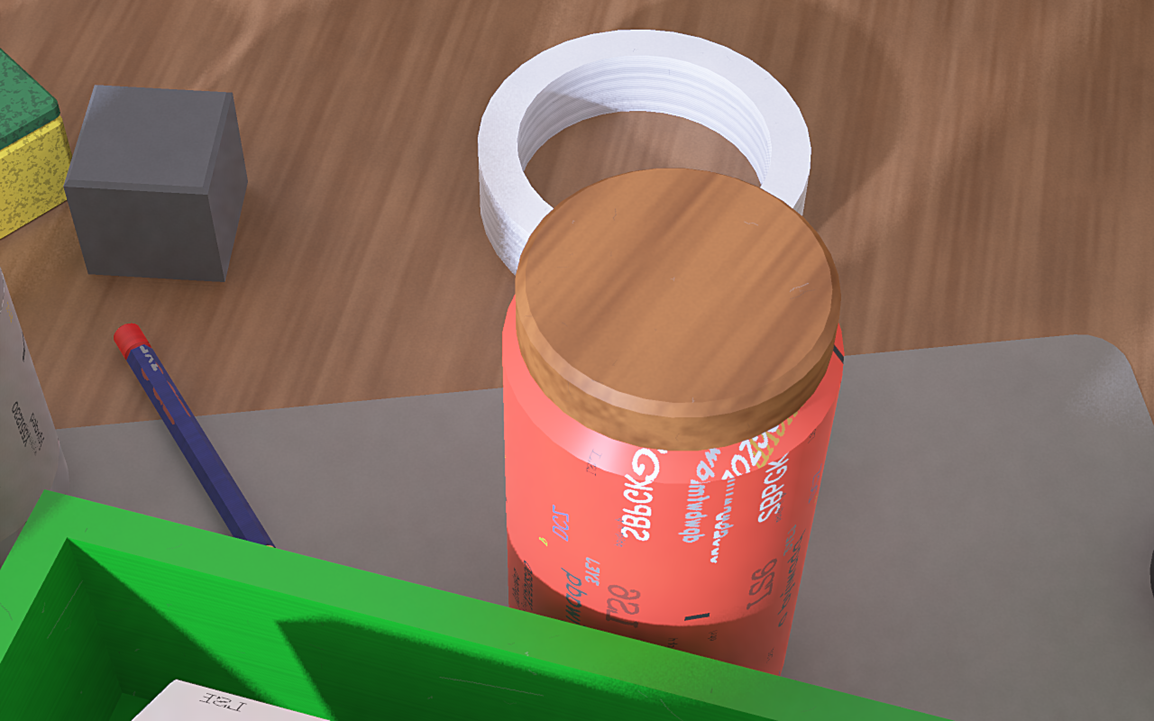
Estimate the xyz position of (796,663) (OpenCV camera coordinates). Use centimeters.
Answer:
(5.6, 7.8, 49.6)

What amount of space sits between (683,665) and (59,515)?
0.469 ft

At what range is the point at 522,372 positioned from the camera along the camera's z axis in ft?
1.280

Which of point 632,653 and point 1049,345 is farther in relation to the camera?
point 1049,345

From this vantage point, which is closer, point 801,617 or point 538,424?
point 538,424

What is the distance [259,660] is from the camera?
448 millimetres

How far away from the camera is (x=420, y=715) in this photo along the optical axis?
447 mm

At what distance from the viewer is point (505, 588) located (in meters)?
0.508

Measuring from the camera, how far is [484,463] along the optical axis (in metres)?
0.533

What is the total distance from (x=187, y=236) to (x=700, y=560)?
22.1cm

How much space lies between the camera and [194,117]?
1.825 ft

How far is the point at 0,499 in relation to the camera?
48.7 cm

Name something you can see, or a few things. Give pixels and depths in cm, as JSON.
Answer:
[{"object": "pencil", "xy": [189, 436], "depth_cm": 52.7}]

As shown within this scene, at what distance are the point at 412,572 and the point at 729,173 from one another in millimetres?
172

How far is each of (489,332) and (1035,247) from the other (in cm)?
16.8

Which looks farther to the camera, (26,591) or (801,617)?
(801,617)

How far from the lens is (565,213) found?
0.394 m

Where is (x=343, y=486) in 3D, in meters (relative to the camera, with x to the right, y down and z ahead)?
(-0.064, 0.034, 0.527)
